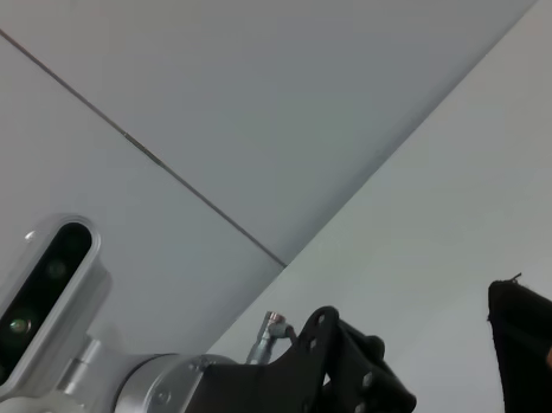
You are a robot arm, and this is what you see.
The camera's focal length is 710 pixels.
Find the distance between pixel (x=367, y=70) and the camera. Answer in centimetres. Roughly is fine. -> 72 centimetres
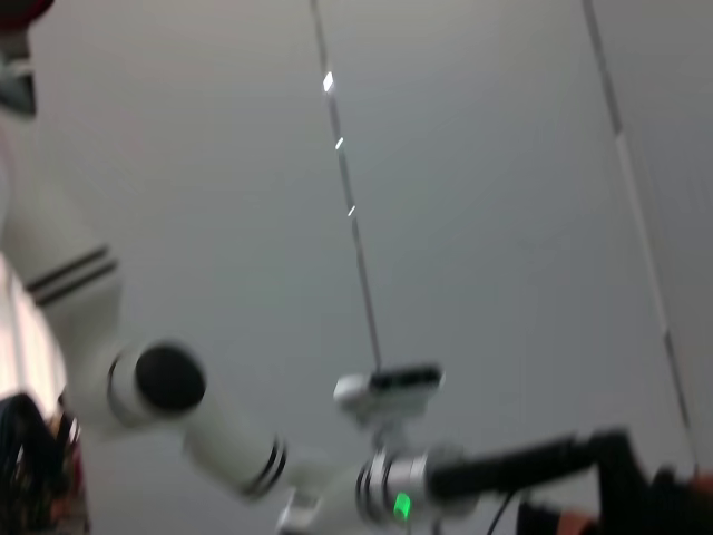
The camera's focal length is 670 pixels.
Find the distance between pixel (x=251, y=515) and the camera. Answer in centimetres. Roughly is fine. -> 86 centimetres
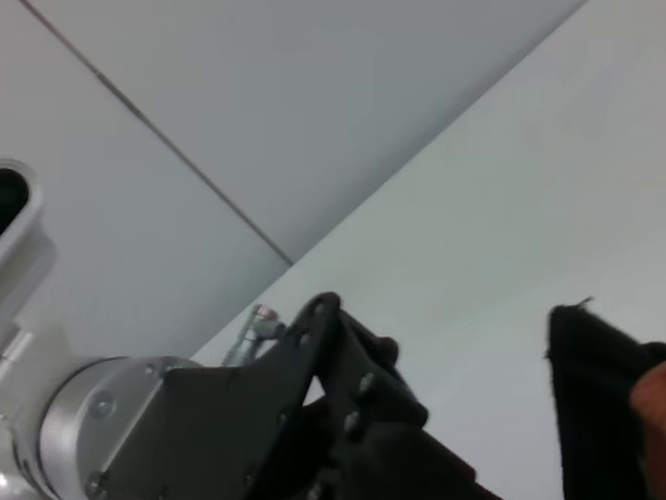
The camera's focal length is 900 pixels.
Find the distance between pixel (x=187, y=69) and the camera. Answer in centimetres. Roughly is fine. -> 67 centimetres
